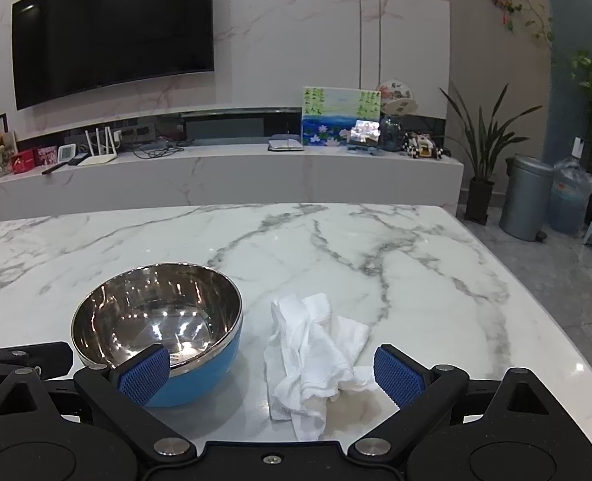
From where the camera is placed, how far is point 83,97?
149.2cm

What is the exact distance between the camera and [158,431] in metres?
0.056

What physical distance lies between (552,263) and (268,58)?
1.666m

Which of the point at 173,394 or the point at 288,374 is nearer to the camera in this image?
the point at 173,394

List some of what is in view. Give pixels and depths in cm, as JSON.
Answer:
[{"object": "long white shelf", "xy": [207, 178], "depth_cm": 149.8}, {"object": "potted plant", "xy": [482, 151], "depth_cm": 154.7}, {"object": "dark television", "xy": [113, 31], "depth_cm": 129.8}, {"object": "marble table", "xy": [321, 242], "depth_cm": 48.4}, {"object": "grey bin", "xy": [525, 196], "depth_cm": 143.5}, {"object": "router", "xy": [99, 151], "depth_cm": 156.9}]

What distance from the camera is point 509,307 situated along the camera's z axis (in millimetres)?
350

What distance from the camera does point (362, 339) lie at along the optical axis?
300 millimetres

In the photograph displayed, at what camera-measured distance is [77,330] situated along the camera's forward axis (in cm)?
19.4

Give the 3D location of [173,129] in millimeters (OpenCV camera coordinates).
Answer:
(-636, -598, 1672)

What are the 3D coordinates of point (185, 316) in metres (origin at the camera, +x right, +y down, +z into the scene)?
(-0.092, 0.062, 0.271)

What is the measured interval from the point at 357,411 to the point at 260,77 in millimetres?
1614

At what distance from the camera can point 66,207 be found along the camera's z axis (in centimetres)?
147.7

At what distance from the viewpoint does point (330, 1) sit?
4.535ft

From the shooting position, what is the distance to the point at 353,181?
1.536 meters

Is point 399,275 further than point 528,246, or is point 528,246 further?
point 528,246

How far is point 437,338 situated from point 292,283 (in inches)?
6.80

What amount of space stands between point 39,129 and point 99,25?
28.60 inches

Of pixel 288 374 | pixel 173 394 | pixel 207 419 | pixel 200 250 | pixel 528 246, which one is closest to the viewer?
pixel 173 394
